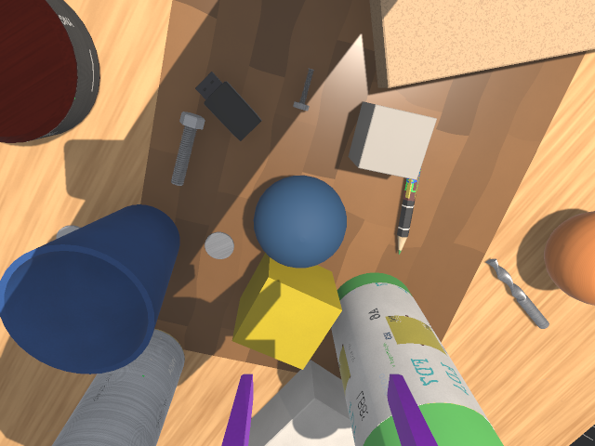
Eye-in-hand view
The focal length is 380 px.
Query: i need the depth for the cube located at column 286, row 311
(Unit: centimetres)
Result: ~22.9 cm
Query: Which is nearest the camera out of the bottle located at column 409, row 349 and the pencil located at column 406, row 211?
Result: the bottle
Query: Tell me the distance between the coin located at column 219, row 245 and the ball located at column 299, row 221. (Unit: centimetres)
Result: ~8.4 cm
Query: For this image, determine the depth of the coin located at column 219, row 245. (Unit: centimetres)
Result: ~26.4 cm
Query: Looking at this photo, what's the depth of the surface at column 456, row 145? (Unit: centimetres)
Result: ~24.9 cm
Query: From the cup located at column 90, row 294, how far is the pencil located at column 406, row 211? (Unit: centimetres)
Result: ~20.6 cm
